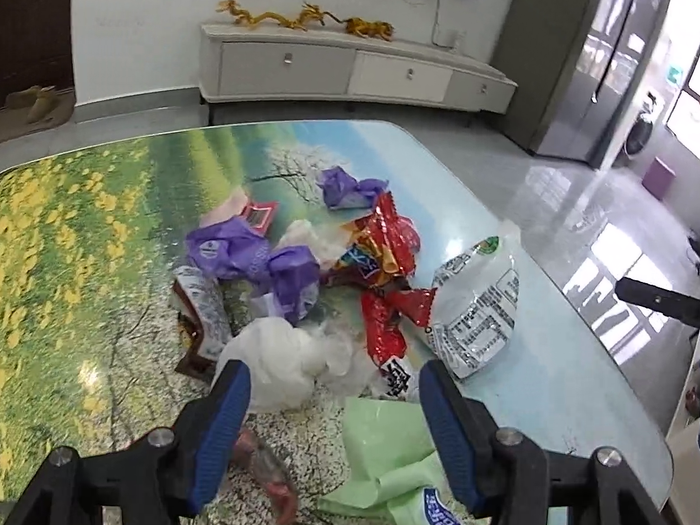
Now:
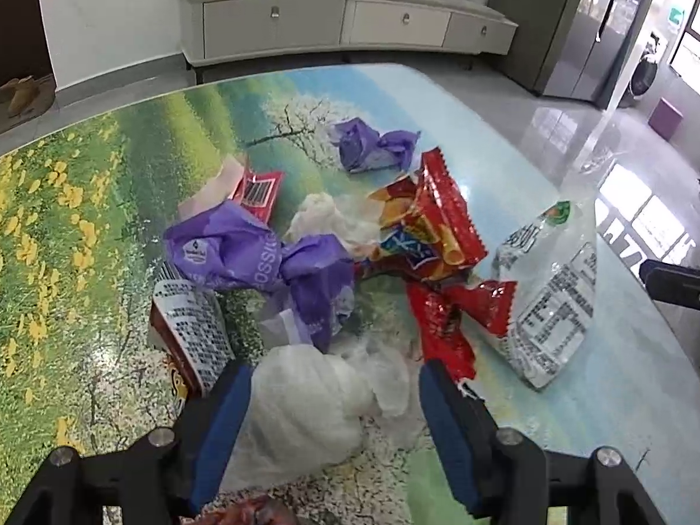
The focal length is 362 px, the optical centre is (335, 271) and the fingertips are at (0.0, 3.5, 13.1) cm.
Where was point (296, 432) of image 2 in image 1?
[266, 377]
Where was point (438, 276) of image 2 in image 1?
[380, 283]
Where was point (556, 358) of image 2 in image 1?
[478, 357]
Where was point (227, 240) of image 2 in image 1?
[233, 243]
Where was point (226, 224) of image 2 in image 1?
[233, 232]
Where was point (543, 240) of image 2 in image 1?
[473, 265]
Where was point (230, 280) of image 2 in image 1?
[231, 269]
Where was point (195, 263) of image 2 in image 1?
[207, 257]
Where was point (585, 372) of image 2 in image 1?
[508, 373]
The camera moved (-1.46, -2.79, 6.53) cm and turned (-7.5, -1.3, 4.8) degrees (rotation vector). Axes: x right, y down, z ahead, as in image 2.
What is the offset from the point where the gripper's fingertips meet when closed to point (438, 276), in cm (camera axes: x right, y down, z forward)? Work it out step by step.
Match in image 1: (380, 283)
Lens distortion: small
With the camera's turn undone = (380, 283) rotated by (7.5, 1.3, -4.8) degrees = (387, 231)
Disparity in x = 387 - 438 = -51 px
Pixels from centre = 387 - 335 = 52 px
Depth = (focal length * move right - pixels from centre * move ahead) / disparity = (362 * (-1.46) - 52 * 6.53) / (-51) = (-528.52 - 339.56) / (-51) = -868.08 / (-51) = 17.0 cm
Right of the camera ~ 5.0 cm
Down from the camera ~ 0.3 cm
From the fingertips = (right, down, depth) - fingertips = (5.0, 0.3, 17.0) - (0.0, 3.5, 13.1) = (5.0, -3.2, 3.9) cm
Between the fingers? no
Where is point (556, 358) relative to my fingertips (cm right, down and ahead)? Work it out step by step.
Match in image 1: (478, 357)
Lens distortion: too large to triangulate
Depth ~ 16.9 cm
Right of the camera ~ 12.2 cm
Down from the camera ~ 4.8 cm
From the fingertips = (right, down, depth) - fingertips = (12.2, 4.8, 16.9) - (0.0, 3.5, 13.1) = (12.2, 1.3, 3.8) cm
Between the fingers? no
